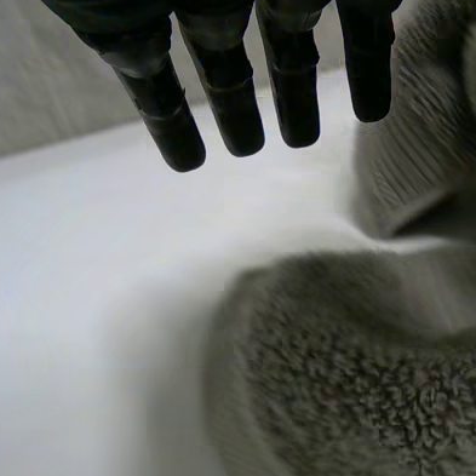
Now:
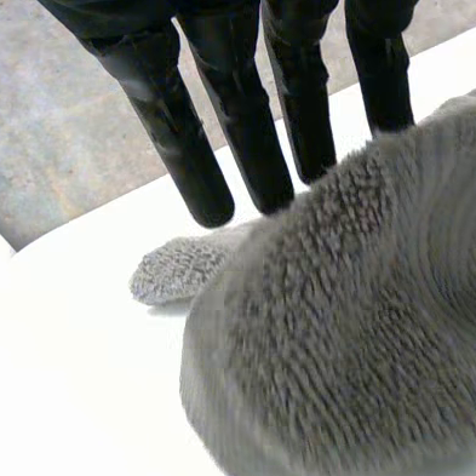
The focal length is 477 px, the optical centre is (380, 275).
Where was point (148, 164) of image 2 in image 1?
out of view
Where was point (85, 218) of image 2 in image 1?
out of view
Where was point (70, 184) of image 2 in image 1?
out of view
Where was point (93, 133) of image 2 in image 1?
out of view
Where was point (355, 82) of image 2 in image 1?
[33, 149]
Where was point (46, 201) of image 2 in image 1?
out of view
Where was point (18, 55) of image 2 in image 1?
out of view
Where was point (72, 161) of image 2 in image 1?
out of view
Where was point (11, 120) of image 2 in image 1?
out of view
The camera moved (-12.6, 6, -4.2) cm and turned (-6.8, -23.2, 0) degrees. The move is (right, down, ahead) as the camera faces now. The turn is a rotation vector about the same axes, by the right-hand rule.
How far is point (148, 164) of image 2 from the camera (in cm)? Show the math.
Match in image 1: out of view, so can't triangulate
Estimated depth ≈ 65.0 cm
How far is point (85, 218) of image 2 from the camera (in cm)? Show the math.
Match in image 1: out of view, so can't triangulate
Estimated depth ≈ 61.3 cm
